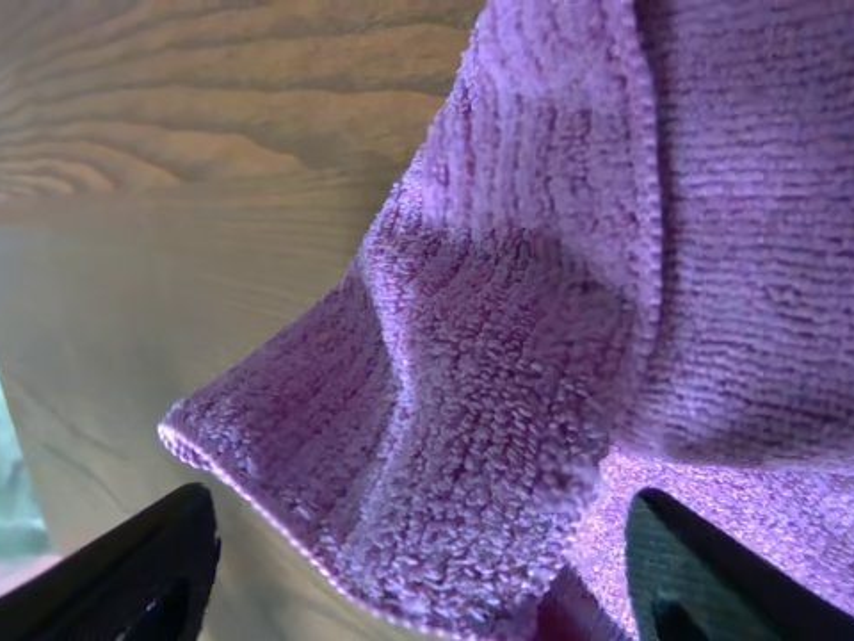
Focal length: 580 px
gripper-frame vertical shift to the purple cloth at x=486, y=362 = 0.9 inches up
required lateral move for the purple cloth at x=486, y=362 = right
